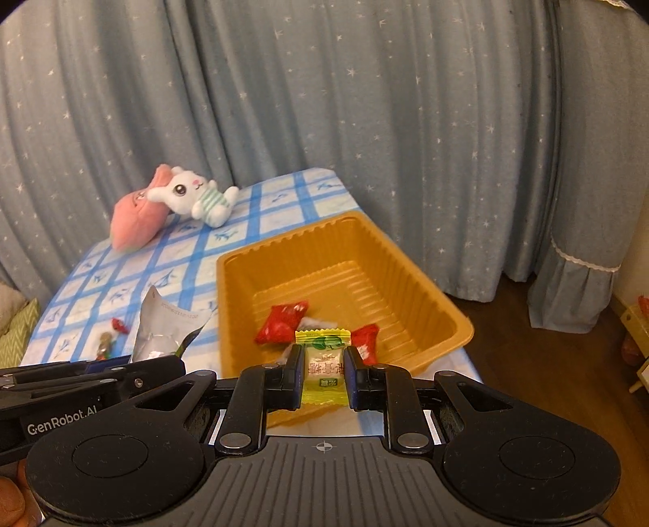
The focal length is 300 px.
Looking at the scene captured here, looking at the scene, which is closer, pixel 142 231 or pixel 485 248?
pixel 142 231

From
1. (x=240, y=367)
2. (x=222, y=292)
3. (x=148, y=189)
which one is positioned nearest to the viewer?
(x=240, y=367)

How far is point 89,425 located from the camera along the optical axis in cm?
5.1

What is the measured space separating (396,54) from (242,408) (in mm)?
968

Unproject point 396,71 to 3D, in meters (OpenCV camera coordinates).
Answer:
(0.217, -0.621, 0.726)

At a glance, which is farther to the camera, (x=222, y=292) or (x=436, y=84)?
(x=436, y=84)

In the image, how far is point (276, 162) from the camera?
805 mm

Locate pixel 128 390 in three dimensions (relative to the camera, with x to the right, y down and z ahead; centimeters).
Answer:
(-8.5, 4.8, 10.7)

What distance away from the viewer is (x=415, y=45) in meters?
0.694

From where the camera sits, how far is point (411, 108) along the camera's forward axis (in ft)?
2.691

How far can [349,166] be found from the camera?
0.883m

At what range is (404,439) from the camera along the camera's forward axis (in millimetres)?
57

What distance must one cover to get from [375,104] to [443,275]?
791 mm

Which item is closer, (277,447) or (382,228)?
(277,447)

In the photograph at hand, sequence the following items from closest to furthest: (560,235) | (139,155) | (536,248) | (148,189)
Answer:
(148,189) < (139,155) < (560,235) < (536,248)

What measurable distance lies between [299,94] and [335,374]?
0.827 meters

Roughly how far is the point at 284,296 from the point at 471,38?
966 millimetres

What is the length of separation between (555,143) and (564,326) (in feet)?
2.512

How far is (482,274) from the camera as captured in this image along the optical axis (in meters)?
1.164

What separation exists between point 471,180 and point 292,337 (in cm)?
94.8

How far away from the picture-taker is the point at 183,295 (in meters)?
0.460

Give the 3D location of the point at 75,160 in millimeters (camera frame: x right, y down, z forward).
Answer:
(-764, -372, 651)

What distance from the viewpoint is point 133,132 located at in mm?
710
